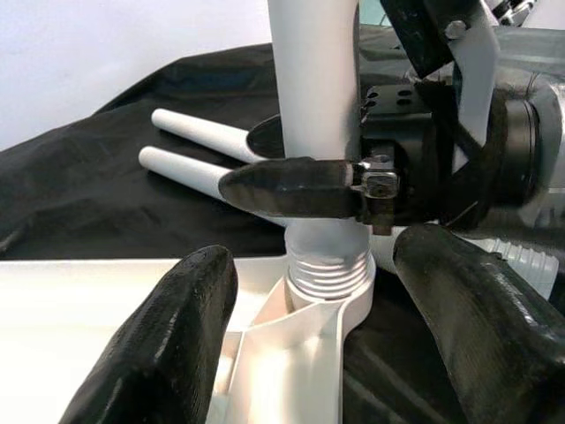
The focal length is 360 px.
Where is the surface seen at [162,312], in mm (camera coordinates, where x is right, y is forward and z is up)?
(-22, 66, -18)

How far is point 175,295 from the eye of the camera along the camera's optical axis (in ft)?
0.231

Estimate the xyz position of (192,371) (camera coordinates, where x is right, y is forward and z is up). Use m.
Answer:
(-0.017, 0.067, -0.030)

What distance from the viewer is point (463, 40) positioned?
0.371ft

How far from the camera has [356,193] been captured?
140 mm

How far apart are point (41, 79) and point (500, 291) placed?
1.748 ft

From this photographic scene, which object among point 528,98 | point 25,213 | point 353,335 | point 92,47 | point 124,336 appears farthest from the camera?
point 92,47

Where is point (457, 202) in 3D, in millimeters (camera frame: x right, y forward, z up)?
(70, 144, 4)

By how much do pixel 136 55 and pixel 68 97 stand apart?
105 millimetres

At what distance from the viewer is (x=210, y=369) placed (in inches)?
3.05

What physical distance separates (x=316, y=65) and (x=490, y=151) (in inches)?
2.84

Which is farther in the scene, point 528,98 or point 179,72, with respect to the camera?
point 179,72

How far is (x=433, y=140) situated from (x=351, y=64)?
4.4cm

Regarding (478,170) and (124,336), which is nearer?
(124,336)

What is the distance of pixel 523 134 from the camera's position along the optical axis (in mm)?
129

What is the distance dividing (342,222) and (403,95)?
6.4cm

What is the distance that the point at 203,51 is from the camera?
557mm

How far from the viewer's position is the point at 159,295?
0.070 metres

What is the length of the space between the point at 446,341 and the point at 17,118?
531 millimetres

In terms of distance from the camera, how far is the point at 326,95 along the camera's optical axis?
14.0 centimetres

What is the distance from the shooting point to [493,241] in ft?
0.590

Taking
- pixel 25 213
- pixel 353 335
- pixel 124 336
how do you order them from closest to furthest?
1. pixel 124 336
2. pixel 353 335
3. pixel 25 213

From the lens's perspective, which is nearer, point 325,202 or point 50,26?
point 325,202
